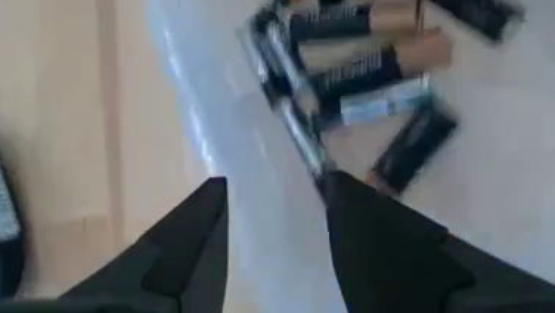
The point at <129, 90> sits 26.5 centimeters from the camera.
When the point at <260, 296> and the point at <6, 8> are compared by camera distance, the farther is the point at <6, 8>.
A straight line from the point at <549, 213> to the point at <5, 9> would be 32.8 centimeters long.
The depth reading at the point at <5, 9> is 28.7 centimeters.
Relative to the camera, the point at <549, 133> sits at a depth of 23.8 centimeters.
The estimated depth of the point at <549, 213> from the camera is 23.2 centimeters.
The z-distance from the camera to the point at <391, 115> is 24.6 centimeters.
